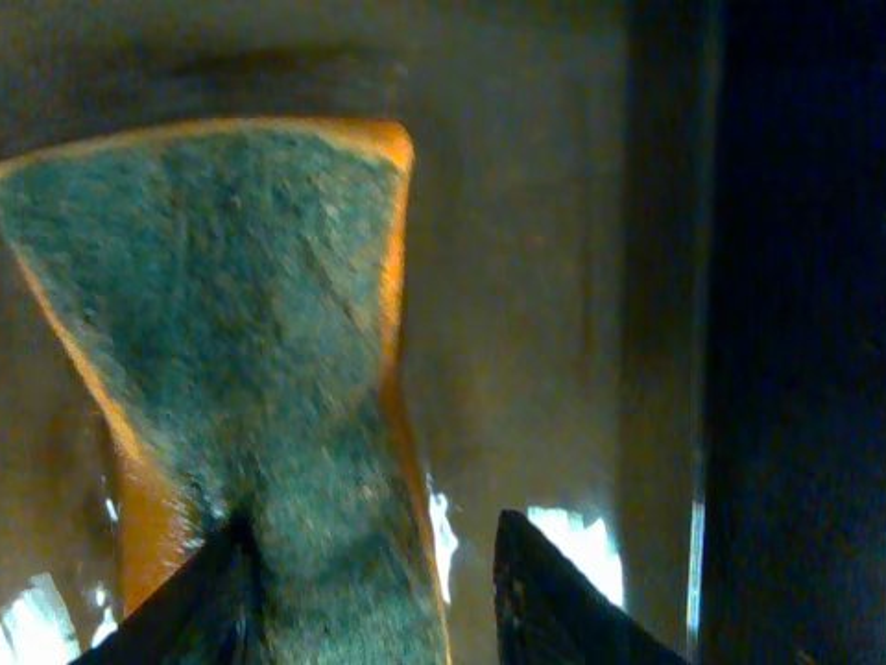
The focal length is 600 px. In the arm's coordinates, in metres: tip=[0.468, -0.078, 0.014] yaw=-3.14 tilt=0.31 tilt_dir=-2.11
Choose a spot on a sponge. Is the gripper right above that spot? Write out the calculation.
Sponge: at (203, 233)
Going straight down, the gripper lands at: (373, 545)
Error right in the picture ~ -0.023 m
Error up in the picture ~ 0.049 m
Picture right, in the arm's axes = (cos(yaw), sin(yaw)) = (cos(-3.14), sin(-3.14)) = (-1.000, -0.002)
Picture up, in the arm's axes = (-sin(yaw), cos(yaw)) = (0.002, -1.000)
Move = error right * picture right + error up * picture up = -0.023 * (-1.000, -0.002) + 0.049 * (0.002, -1.000) = (0.023, -0.049) m
Target = tip + move = (0.468, -0.078) + (0.023, -0.049) = (0.491, -0.127) m
Length of the move = sqrt(0.023**2 + (-0.049)**2) = 0.054 m
Lined up (within 0.02 m)? 0.054 >= 0.02, so no
